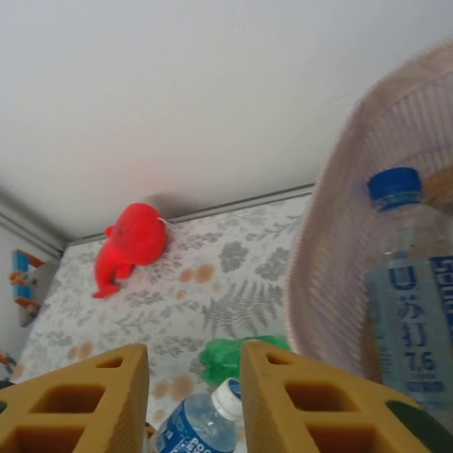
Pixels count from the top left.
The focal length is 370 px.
the blue cap grasp width: 1.8 cm
camera-to-blue label near [427, 306] distance: 20.2 cm
